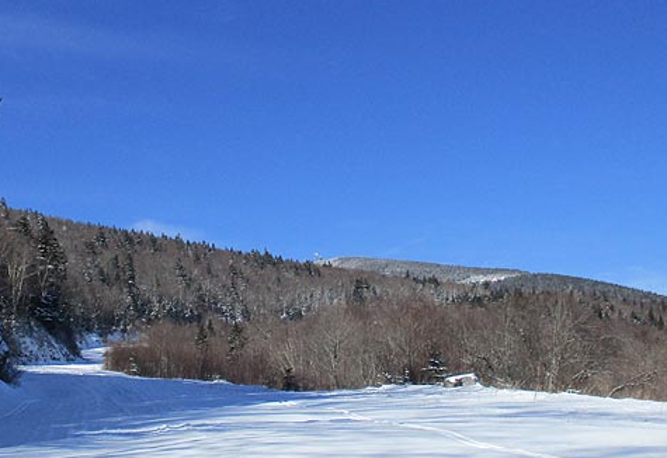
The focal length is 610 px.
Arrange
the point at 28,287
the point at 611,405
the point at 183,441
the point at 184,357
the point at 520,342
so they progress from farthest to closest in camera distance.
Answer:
the point at 28,287 → the point at 184,357 → the point at 520,342 → the point at 611,405 → the point at 183,441

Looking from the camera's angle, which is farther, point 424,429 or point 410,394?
point 410,394

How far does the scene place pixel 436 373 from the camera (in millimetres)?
37222

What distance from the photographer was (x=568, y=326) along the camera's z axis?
33.9 metres

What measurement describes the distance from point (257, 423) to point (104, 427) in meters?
2.74

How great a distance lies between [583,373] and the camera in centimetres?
3411

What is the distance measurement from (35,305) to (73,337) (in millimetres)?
11016

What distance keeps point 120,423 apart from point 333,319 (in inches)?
1337

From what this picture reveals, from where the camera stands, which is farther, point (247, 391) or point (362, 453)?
point (247, 391)

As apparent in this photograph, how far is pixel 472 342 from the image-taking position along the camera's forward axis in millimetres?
38471

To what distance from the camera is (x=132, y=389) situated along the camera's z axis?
22.9 m

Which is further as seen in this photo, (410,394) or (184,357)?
(184,357)

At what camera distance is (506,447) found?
654cm

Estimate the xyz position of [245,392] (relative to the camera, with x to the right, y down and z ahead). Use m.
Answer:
(-3.37, 6.25, 22.54)

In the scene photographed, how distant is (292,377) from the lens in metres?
38.0

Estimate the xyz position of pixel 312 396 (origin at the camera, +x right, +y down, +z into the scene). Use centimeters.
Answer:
(-69, 543, 1933)

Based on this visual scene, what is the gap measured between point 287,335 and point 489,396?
3770 cm

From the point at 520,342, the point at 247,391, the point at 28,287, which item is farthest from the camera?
the point at 28,287

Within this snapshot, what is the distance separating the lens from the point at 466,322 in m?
42.2

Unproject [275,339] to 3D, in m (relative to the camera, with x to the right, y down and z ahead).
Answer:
(-4.95, 9.44, 51.16)

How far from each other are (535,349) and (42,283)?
50330mm

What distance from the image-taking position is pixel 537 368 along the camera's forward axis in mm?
34542

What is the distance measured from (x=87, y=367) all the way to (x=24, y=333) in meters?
8.96
